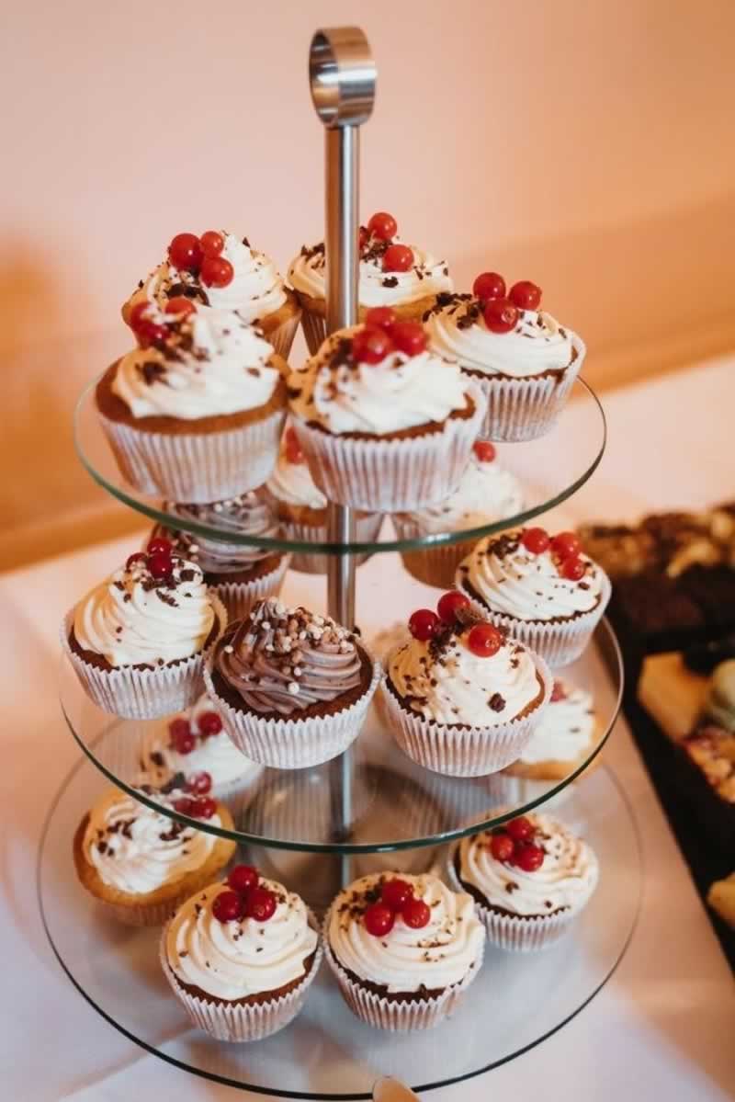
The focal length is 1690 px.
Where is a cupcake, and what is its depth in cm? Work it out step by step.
Location: (383, 415)
Edge pixels: (333, 334), (436, 499)
Span in pixels = √((436 - 333)² + (499 - 334)²) = 195 px
True span ≈ 6.8 cm
Depth = focal length × true span / span in pixels = 1690 × 6.8 / 195 = 58.9 cm
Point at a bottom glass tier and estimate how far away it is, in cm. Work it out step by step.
Location: (324, 1016)
Edge pixels: (73, 981), (619, 959)
Span in pixels = √((619 - 73)² + (981 - 959)²) = 546 px
True span ≈ 23.7 cm
Depth = focal length × true span / span in pixels = 1690 × 23.7 / 546 = 73.4 cm
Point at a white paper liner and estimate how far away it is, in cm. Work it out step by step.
Location: (392, 461)
Edge pixels: (313, 475), (469, 450)
Span in pixels = √((469 - 313)² + (475 - 450)²) = 158 px
True span ≈ 5.6 cm
Depth = focal length × true span / span in pixels = 1690 × 5.6 / 158 = 59.9 cm
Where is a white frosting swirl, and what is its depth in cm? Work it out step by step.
Location: (375, 391)
Edge pixels: (288, 386), (465, 392)
Span in pixels = √((465 - 288)² + (392 - 386)²) = 177 px
True span ≈ 6.1 cm
Depth = focal length × true span / span in pixels = 1690 × 6.1 / 177 = 58.2 cm
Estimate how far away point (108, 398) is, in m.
0.61
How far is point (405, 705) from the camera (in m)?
0.69
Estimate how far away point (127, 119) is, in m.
0.89
